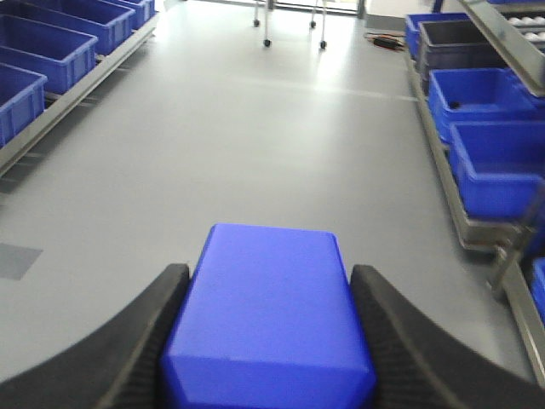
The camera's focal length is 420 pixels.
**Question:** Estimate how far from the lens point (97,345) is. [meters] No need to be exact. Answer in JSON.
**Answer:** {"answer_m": 0.08}

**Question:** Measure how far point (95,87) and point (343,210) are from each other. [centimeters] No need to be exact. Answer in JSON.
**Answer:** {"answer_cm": 150}

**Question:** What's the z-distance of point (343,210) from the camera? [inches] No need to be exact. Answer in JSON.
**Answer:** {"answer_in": 68}

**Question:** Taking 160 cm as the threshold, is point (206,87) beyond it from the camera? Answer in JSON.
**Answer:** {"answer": true}

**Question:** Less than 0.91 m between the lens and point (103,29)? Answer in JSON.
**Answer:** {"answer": false}

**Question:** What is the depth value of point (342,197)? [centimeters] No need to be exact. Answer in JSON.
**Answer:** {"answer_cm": 180}

